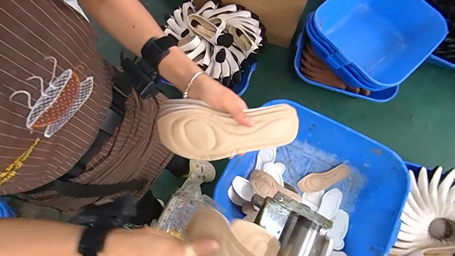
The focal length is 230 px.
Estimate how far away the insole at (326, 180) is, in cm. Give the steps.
Edge pixels: (297, 187), (349, 171)
Physical size ~ 21.9 cm
Apparent size = sqrt((349 - 297)**2 + (187 - 171)**2) = 54 px
Distance = focal length * physical size / apparent size = 230 * 21.9 / 54 = 93.3 cm
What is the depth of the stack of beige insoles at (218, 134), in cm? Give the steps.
Edge pixels: (157, 128), (296, 135)
Physical size ~ 21.4 cm
Apparent size = sqrt((296 - 157)**2 + (135 - 128)**2) = 139 px
Distance = focal length * physical size / apparent size = 230 * 21.4 / 139 = 35.4 cm
